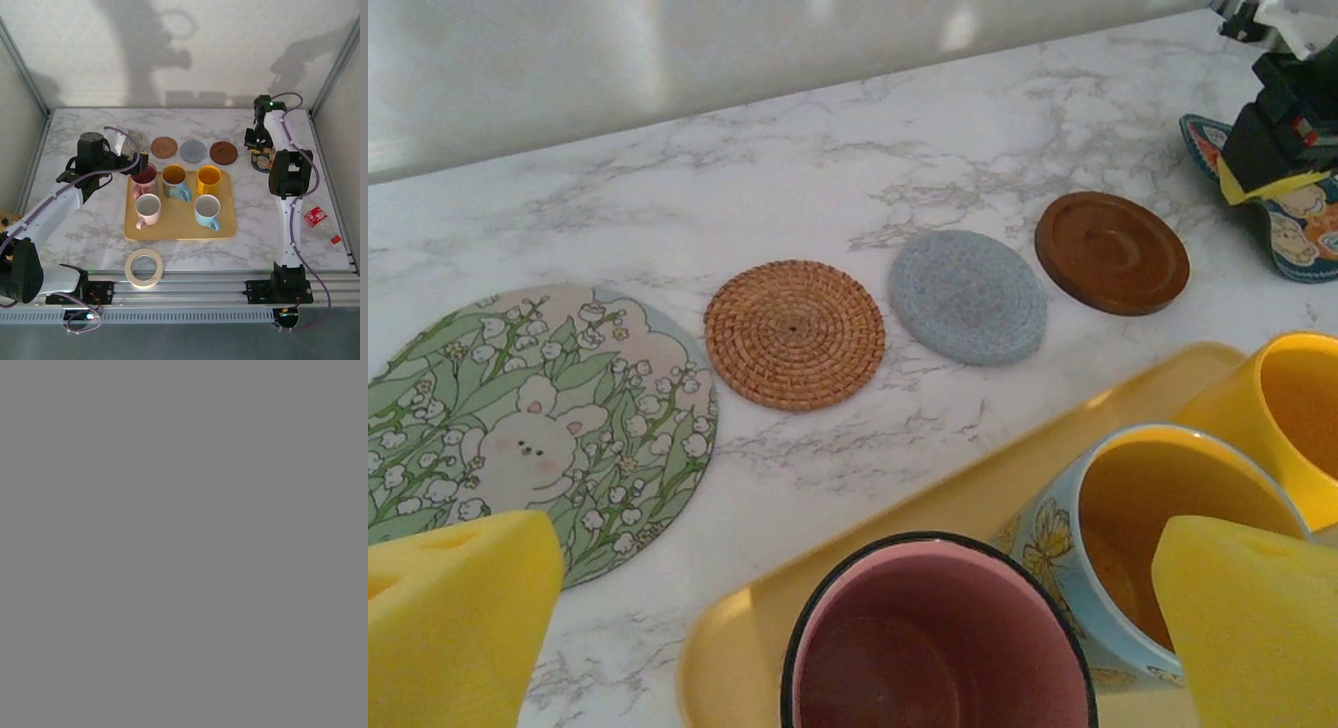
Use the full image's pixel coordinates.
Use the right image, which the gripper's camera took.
Input: Report the point-to-point distance between the floral mat @ 521,426 and the grey coaster @ 969,297.
Output: roughly 271mm
Input: Which of the pink cup @ 936,653 and the woven coaster @ 794,336 is the camera farther from?
Output: the woven coaster
Input: How much is the width of the grey coaster @ 969,297?
Output: roughly 106mm
Input: the depth at the brown coaster @ 1111,253?
Output: roughly 420mm
